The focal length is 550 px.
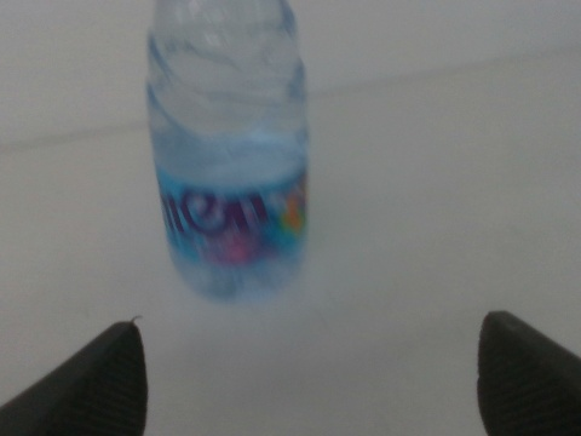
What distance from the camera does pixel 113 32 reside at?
0.363m

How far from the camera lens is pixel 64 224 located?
0.310 meters

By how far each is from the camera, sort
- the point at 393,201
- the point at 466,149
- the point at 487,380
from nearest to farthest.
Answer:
the point at 487,380 → the point at 393,201 → the point at 466,149

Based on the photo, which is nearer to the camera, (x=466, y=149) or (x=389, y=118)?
(x=466, y=149)

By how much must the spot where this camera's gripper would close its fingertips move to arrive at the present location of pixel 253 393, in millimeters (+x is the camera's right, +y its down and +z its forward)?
(-20, 40, 99)

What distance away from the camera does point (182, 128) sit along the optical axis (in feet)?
0.678

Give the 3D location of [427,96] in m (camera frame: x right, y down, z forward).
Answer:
(0.122, -0.108, 0.488)

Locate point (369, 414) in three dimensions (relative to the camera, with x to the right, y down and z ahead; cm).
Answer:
(3.0, 7.6, 21.0)

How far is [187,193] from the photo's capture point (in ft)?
0.710

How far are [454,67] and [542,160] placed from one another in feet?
0.489

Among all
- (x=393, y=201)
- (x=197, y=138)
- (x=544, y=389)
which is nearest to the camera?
(x=544, y=389)

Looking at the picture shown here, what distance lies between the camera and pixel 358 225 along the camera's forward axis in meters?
0.316

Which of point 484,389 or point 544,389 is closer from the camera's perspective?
point 544,389

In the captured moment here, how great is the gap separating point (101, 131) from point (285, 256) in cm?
21.7

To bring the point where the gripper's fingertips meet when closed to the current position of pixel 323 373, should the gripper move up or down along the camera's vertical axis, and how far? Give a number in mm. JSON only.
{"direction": "down", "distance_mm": 35}

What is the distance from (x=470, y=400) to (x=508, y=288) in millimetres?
78

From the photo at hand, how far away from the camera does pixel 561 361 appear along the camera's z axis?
0.302 feet

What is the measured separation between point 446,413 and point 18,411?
17.1cm

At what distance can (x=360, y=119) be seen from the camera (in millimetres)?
444

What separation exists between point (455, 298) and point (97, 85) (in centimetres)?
27.2

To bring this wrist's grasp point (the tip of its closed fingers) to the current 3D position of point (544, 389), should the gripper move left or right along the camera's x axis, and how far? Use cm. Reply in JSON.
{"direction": "right", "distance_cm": 3.7}

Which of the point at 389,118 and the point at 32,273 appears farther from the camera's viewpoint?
the point at 389,118

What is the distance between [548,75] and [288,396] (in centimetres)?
45.8

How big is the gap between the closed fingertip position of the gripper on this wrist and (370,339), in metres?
0.130

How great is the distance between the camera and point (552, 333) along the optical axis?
0.249 m

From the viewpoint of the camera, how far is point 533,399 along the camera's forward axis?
0.094 metres

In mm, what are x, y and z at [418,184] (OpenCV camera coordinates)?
(84, -22, 358)
